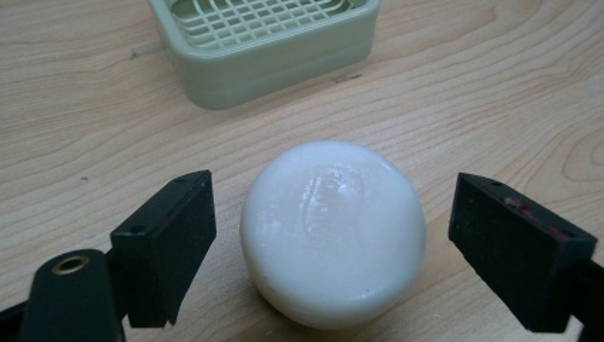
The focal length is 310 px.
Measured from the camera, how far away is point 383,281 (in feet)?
0.313

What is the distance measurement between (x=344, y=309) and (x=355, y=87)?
131 millimetres

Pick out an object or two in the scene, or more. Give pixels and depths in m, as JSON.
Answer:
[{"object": "pale green soap dish", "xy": [271, 43], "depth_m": 0.153}]

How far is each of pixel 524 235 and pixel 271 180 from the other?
0.239 feet

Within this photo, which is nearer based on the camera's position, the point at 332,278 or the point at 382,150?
the point at 332,278

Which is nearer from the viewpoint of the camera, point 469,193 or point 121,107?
point 469,193

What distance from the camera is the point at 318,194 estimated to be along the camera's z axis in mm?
105

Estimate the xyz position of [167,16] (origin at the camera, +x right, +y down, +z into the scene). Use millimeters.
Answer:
(-70, -81, 160)

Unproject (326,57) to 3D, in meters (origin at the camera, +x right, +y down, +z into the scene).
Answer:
(0.014, -0.066, 0.178)

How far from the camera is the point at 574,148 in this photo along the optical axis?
6.65 inches

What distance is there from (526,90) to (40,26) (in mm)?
312

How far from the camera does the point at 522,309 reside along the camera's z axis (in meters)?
0.068

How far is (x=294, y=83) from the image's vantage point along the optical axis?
0.181 metres

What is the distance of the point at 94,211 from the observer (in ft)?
0.451

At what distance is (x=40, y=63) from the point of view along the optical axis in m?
0.182

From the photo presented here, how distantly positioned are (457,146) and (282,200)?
0.368ft

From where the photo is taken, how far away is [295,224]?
0.100 m

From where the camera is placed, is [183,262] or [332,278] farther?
[332,278]
